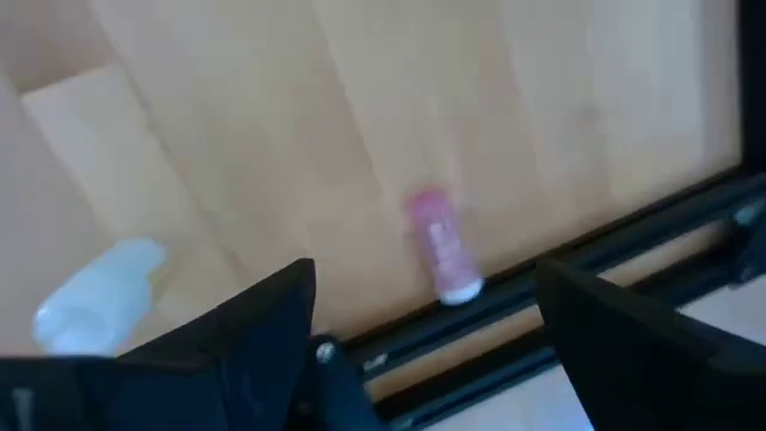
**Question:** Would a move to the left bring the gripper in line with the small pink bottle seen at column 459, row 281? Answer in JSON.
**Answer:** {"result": false}

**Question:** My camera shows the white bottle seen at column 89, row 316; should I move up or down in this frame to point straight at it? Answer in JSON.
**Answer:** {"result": "down"}

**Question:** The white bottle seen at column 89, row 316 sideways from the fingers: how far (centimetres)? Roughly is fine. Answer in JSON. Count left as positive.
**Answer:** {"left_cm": 13}

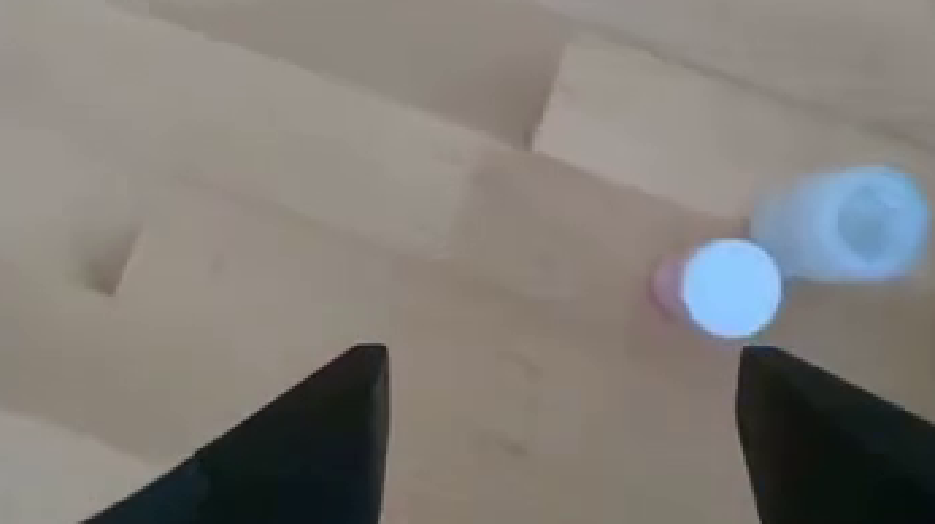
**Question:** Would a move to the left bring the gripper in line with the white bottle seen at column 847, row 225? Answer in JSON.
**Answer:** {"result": false}

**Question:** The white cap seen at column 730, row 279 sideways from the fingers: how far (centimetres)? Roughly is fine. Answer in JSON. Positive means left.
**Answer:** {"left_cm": -5}

